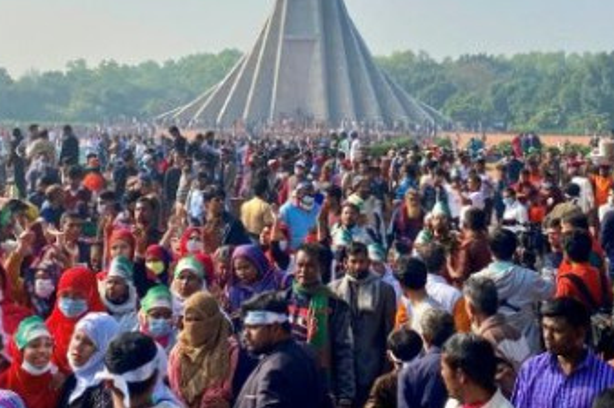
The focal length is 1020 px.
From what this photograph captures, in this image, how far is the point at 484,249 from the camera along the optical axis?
6992 mm

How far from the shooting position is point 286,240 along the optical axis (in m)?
8.47

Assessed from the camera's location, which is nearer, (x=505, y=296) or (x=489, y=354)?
(x=489, y=354)

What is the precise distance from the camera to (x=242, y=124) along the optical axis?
5203 cm

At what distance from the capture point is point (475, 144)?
1144 inches

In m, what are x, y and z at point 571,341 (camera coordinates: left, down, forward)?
(-0.98, 0.51, 3.80)

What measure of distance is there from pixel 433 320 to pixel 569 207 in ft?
11.0

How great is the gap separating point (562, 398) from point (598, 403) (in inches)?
36.5

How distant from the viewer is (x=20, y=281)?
6.35 metres

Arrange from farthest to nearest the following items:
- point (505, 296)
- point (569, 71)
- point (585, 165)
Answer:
point (569, 71), point (585, 165), point (505, 296)

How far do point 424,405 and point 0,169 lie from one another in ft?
54.1

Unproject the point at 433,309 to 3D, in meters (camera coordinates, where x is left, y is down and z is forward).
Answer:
(-0.56, 0.47, 4.54)

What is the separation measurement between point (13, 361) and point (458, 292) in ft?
8.29

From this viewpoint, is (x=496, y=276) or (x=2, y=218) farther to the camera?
(x=2, y=218)

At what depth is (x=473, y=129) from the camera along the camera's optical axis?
5971 cm

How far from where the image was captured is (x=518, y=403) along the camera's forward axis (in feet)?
13.0

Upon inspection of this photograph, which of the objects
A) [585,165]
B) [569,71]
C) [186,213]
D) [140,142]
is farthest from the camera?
[569,71]

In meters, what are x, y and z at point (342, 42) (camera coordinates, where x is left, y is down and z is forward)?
(-2.10, -9.56, 60.28)

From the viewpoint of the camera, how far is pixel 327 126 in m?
52.3

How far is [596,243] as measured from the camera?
10.4 metres

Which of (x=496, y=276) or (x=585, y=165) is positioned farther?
(x=585, y=165)

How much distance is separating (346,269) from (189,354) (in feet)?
6.85

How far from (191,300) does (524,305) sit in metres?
2.25
